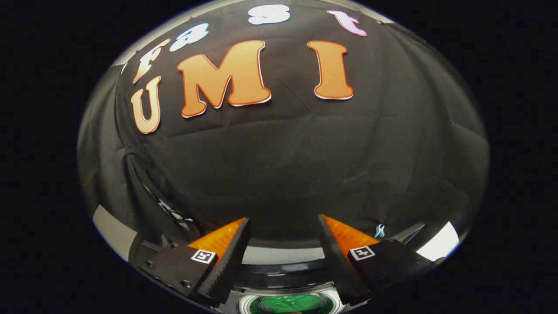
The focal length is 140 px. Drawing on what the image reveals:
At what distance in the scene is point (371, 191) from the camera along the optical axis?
2.064ft

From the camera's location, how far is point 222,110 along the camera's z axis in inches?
18.74

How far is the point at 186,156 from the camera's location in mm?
589

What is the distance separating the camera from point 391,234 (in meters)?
0.746

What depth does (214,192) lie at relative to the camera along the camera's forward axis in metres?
0.679

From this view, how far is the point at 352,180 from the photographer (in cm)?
59.5

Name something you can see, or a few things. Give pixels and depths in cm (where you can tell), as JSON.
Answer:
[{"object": "black cloth wall", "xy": [283, 165], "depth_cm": 56.2}, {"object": "washing machine", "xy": [279, 272]}]

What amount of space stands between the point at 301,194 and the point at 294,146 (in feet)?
0.858

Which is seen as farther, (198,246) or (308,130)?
(308,130)

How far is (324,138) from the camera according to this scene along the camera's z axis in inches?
20.08

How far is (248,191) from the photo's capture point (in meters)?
0.640

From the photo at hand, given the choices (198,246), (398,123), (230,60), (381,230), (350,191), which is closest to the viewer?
(198,246)

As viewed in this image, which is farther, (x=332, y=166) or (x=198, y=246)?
(x=332, y=166)

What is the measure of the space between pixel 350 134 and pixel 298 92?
10.57 inches

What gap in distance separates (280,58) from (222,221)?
104.6cm

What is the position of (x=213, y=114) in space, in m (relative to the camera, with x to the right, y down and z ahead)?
(-0.247, -0.189, 0.483)

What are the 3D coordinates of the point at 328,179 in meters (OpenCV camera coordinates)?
(0.215, 0.109, 0.586)

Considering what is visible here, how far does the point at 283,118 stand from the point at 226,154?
0.283 meters
